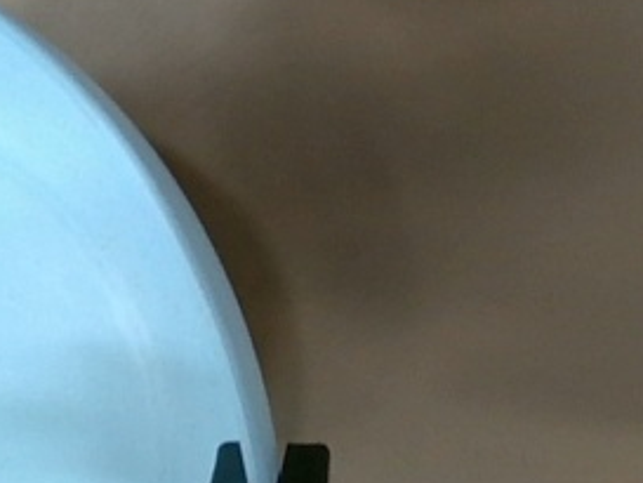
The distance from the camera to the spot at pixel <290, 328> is 34.5 cm.
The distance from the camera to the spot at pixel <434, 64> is 28.4 cm.
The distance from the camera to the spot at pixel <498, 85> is 27.9 cm.
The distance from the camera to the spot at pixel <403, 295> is 32.1 cm.
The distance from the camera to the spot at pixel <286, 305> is 34.1 cm.
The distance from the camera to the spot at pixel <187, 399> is 19.3 cm.
